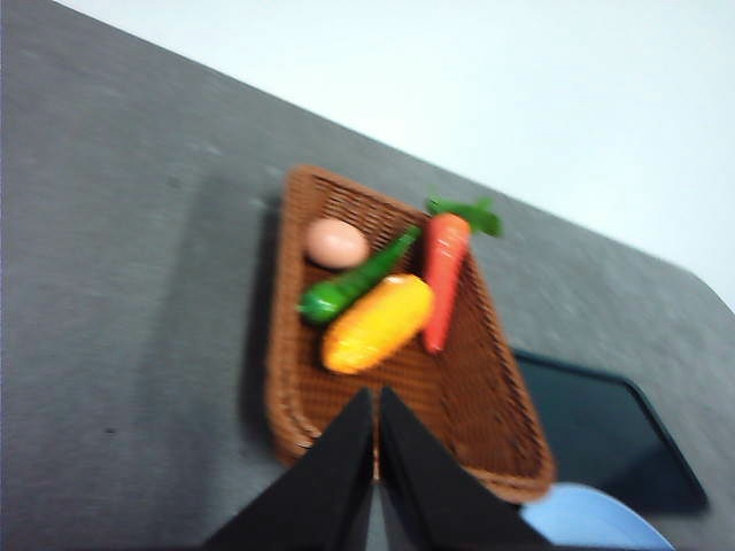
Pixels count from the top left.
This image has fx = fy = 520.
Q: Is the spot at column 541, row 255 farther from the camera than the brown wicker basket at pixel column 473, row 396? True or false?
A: true
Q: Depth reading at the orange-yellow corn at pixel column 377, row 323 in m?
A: 0.38 metres
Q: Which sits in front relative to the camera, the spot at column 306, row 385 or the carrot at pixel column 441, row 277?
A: the spot at column 306, row 385
